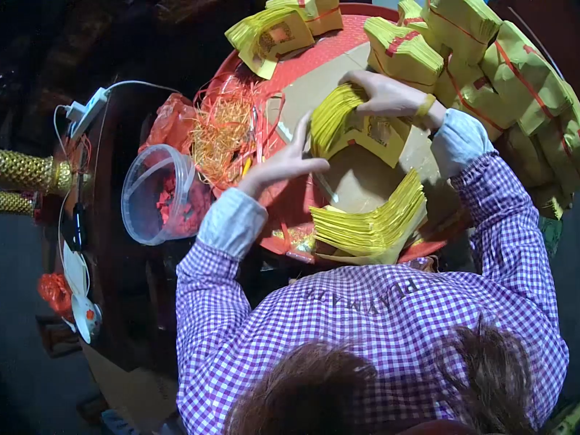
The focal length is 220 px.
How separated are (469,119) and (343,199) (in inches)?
10.93

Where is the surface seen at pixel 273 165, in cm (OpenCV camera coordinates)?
(-2.6, -8.4, 35.3)

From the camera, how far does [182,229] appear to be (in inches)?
21.50

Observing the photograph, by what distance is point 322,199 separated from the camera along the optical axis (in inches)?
17.47

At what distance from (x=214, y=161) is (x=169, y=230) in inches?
7.38

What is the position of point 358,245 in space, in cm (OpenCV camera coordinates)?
(9.2, 3.8, 29.2)

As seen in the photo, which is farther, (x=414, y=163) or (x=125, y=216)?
(x=125, y=216)

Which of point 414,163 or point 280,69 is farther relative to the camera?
point 280,69

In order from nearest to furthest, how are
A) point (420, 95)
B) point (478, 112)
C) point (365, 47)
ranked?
point (420, 95) < point (478, 112) < point (365, 47)

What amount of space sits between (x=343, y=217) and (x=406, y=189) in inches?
3.93

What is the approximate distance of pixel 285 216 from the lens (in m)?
0.472

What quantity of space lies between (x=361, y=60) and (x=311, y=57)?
134mm

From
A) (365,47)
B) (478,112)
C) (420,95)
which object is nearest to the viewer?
(420,95)

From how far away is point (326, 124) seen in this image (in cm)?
32.3

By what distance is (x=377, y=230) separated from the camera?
290 millimetres

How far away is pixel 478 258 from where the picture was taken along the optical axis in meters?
0.244

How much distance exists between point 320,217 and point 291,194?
16.5cm

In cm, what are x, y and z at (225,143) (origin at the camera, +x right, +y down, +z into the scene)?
(-15.6, -17.6, 50.0)

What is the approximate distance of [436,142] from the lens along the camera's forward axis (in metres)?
0.245

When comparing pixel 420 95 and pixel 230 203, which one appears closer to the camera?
pixel 420 95

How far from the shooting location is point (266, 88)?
508mm

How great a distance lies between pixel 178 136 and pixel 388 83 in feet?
1.615

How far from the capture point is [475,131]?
211mm
